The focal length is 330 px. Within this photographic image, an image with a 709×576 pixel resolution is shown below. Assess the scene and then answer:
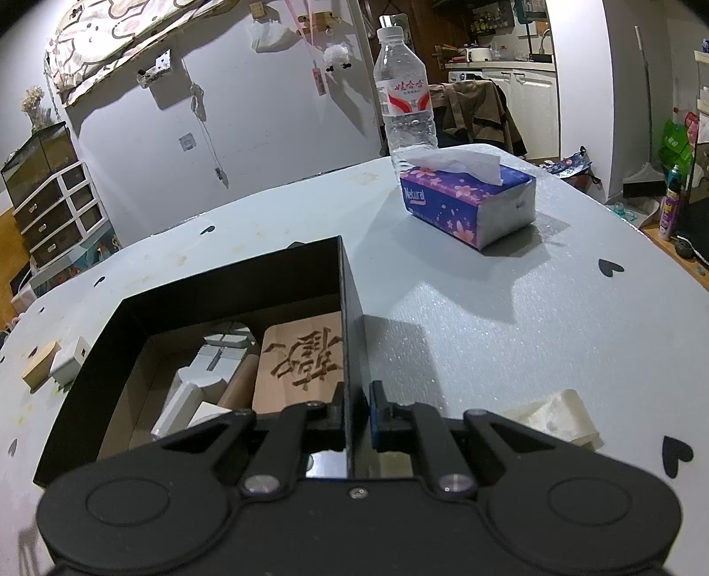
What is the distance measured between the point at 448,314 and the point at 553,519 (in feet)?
0.652

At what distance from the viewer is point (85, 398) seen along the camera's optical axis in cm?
16.0

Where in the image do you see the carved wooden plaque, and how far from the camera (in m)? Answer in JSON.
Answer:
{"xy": [304, 366], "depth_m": 0.194}

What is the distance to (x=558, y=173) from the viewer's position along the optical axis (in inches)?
50.65

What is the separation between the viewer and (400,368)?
20.5 cm

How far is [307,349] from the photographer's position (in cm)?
20.4

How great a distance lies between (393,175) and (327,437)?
0.464 m

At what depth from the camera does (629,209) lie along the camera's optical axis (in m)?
1.105

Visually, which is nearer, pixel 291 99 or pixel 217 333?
pixel 217 333

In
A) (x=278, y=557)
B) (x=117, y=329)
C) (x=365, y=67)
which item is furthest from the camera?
(x=365, y=67)

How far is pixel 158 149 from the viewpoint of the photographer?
0.928 m

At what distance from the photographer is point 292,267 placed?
22.2 cm

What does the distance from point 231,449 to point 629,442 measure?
18.9cm

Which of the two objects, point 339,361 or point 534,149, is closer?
point 339,361

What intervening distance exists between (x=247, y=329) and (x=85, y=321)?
365mm

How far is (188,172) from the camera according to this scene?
1.008 meters

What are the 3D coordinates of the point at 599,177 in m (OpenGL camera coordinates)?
(1.145, 0.627, -1.195)

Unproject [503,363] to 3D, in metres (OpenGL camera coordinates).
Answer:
(0.087, -0.035, -0.189)
